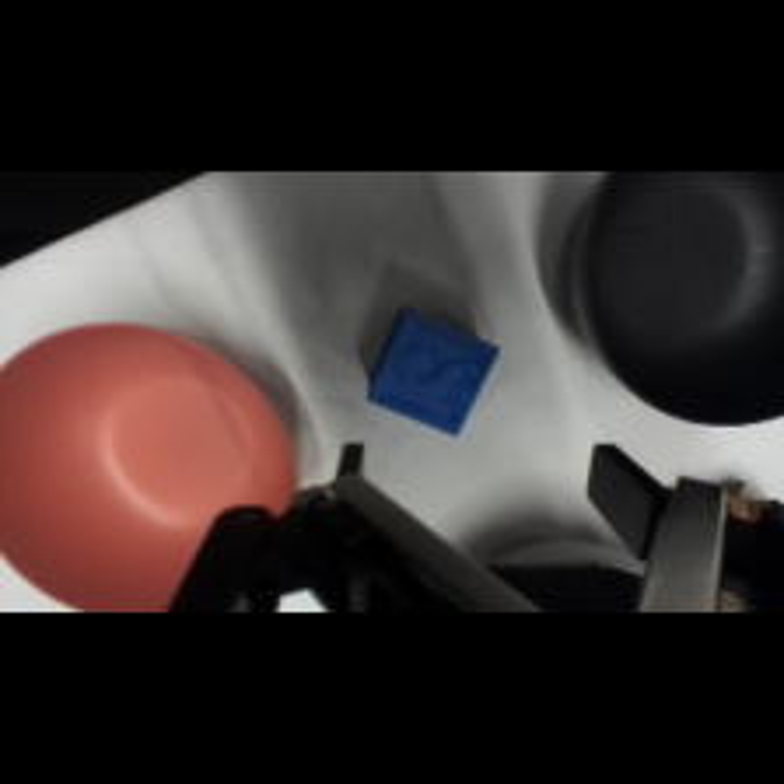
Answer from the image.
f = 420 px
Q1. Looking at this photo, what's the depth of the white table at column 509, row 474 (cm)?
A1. 29.0

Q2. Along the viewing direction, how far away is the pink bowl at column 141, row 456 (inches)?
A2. 10.9

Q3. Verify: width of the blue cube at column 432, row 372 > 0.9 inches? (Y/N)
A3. Y

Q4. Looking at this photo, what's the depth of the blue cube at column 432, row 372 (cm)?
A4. 22.7

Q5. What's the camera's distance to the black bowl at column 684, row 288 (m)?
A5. 0.266

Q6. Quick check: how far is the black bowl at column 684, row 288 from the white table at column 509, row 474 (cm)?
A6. 16.1

